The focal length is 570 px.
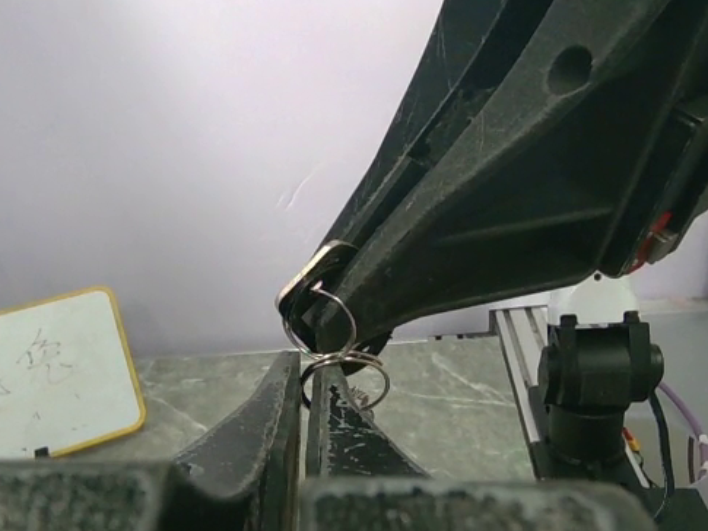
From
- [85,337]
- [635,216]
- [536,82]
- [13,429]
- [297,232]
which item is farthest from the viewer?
[297,232]

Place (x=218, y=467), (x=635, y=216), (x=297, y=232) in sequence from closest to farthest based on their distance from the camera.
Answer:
(x=218, y=467)
(x=635, y=216)
(x=297, y=232)

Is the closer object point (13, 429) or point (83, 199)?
point (13, 429)

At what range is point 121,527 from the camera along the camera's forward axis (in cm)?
2.9

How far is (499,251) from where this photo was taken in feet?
0.49

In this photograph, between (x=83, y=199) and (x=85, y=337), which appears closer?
(x=85, y=337)

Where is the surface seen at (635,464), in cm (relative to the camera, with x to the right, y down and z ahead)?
(25.5, 18.1, 51.1)

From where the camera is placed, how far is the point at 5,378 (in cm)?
63.4

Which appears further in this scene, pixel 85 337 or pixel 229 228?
pixel 229 228

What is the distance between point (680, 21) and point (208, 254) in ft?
2.42

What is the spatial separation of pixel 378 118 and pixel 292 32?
0.14 meters

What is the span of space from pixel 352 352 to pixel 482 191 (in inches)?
1.99

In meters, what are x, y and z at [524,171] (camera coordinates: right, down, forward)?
(0.039, -0.022, 0.135)

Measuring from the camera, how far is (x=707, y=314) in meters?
0.73

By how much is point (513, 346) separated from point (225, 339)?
416mm

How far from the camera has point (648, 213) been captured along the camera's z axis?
0.468ft

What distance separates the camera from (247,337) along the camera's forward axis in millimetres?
848

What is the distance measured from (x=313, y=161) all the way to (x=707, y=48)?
0.64 metres

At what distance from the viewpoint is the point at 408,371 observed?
0.69m

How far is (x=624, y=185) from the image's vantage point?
0.459 feet

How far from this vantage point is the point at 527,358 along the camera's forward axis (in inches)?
27.10

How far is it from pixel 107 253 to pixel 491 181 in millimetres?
787

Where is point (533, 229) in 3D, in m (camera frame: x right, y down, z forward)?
(0.044, -0.009, 0.143)
